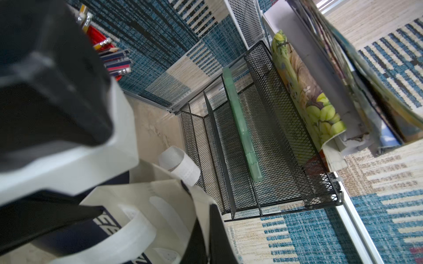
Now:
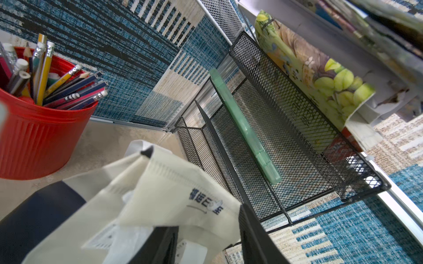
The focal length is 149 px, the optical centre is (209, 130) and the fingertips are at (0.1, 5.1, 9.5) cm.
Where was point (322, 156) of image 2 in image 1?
[302, 169]
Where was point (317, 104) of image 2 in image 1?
[306, 125]
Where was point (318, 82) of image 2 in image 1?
[309, 108]
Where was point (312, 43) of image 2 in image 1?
[313, 75]
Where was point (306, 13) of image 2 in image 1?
[316, 45]
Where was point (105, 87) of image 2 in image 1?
[129, 65]
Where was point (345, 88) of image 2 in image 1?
[327, 120]
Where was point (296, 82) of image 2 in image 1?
[294, 102]
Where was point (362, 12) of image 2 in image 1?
[351, 66]
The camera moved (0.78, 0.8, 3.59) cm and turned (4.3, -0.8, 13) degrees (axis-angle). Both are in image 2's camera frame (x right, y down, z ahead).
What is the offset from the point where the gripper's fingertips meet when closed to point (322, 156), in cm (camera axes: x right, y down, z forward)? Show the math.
Match in image 1: (302, 169)
Lens distortion: small
With the camera's turn undone = (302, 169) rotated by (-4.3, 0.8, -13) degrees = (314, 159)
Shift in x = 314 - 322 = -8 px, too small to triangulate
Depth: about 24.6 cm
Right of the camera: about 18.8 cm
Down from the camera: about 4.1 cm
From the fingertips = (right, down, depth) - fingertips = (18.8, 4.1, 24.6) - (0.1, 5.1, 9.5) = (18.7, -1.0, 15.1) cm
If I closed now, would that point be between the fingertips? no
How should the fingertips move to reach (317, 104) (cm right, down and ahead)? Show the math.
Match in image 1: (306, 125)
Lens distortion: small
With the camera's turn undone = (306, 125) rotated by (-4.3, 0.8, -13) degrees = (306, 114)
Shift in x = 306 - 317 = -11 px
Pixels from centre = 306 - 209 = 97 px
Depth = (focal length * move right - pixels from centre * move ahead) / shift = (149 * 0.78 - 97 * 3.59) / (-11) = (116.22 - 348.23) / (-11) = -232.01 / (-11) = 21.1 cm
Right of the camera: about 15.4 cm
Down from the camera: about -3.5 cm
From the fingertips = (right, down, depth) - fingertips = (15.4, -3.5, 21.1) - (0.1, 5.1, 9.5) = (15.3, -8.6, 11.6) cm
If I closed now, would that point be between the fingertips? no
